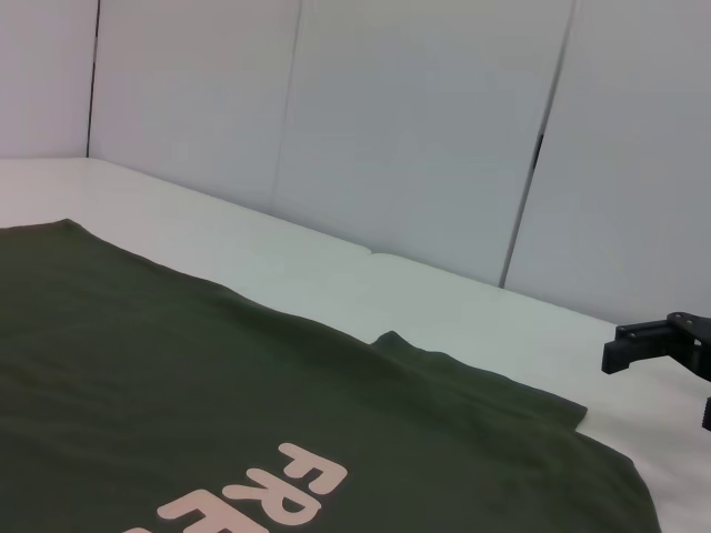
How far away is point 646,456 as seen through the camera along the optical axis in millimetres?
492

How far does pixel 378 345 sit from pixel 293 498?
239 mm

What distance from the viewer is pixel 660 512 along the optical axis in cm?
42.4

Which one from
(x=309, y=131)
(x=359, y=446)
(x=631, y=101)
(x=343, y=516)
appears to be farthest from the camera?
(x=309, y=131)

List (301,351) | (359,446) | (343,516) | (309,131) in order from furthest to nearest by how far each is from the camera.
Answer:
(309,131), (301,351), (359,446), (343,516)

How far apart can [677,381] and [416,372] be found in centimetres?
28.7

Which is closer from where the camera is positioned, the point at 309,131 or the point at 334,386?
the point at 334,386

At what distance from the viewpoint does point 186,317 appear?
0.584 m

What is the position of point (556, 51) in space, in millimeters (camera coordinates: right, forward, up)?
(244, 799, 257)

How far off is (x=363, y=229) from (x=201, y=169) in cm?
29.9

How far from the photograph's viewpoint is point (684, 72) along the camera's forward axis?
2.421 ft

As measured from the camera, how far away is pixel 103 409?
0.422m

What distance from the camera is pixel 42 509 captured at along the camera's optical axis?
32.8cm

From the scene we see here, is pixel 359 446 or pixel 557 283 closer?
pixel 359 446

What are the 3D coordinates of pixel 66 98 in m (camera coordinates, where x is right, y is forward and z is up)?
(-0.452, 1.098, 0.277)

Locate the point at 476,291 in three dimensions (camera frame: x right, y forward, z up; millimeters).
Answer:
(160, 840, -26)

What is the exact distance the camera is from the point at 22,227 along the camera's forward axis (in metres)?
0.740

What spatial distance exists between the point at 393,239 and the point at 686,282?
1.206ft

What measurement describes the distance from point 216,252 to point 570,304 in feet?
1.439

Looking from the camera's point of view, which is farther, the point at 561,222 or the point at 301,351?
the point at 561,222

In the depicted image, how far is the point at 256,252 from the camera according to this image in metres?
0.832

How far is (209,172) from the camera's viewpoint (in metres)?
1.079

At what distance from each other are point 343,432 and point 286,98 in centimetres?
65.6
